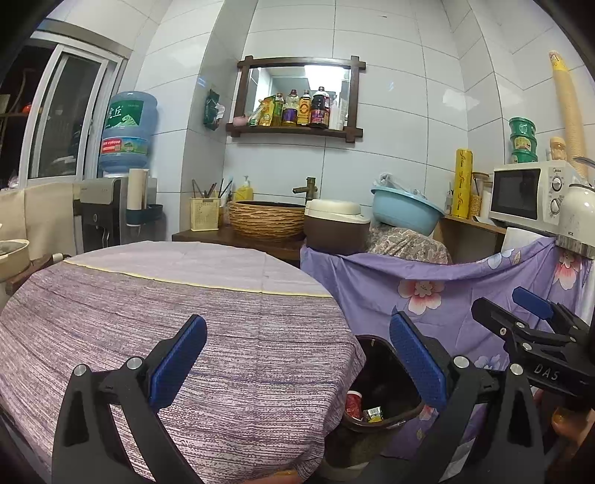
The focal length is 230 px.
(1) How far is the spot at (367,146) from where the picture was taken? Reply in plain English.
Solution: Looking through the camera, the spot at (367,146) is about 1141 mm away.
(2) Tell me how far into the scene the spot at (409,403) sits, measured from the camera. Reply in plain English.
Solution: The range from the camera to the spot at (409,403) is 411 mm.
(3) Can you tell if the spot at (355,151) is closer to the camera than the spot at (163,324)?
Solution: No
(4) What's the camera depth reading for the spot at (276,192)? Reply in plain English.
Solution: The camera is separated from the spot at (276,192) by 1273 mm.
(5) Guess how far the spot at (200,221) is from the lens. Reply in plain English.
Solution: The camera's distance to the spot at (200,221) comes out to 1015 mm.
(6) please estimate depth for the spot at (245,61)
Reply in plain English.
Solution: The distance between the lens and the spot at (245,61) is 1066 mm.
